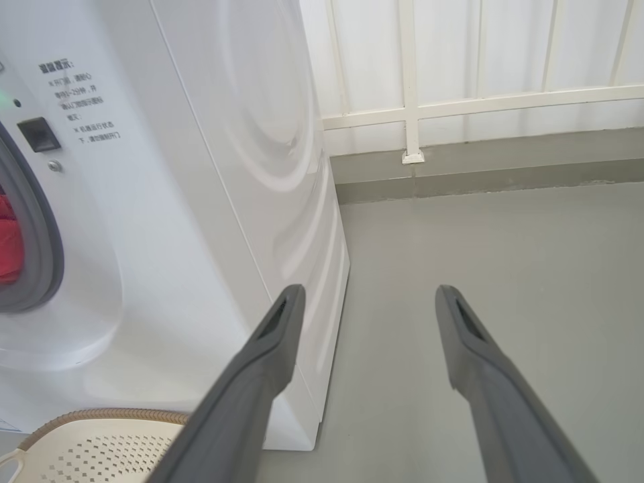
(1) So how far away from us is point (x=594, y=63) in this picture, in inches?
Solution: Approximately 36.9 in.
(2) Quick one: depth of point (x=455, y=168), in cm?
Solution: Approximately 104.3 cm.
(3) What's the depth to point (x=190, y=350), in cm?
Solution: Approximately 33.7 cm.
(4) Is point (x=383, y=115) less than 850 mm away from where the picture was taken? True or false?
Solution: False.
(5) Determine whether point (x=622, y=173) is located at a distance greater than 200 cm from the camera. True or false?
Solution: False.
